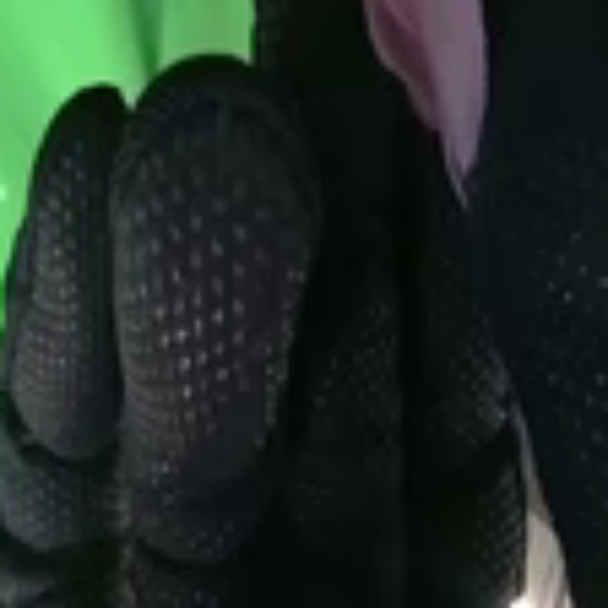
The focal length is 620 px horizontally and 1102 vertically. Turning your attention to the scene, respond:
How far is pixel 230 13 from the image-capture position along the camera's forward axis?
1.229m

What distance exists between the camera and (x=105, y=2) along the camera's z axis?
1101 mm

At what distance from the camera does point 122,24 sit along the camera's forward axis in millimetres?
1120

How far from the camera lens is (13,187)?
3.539 ft
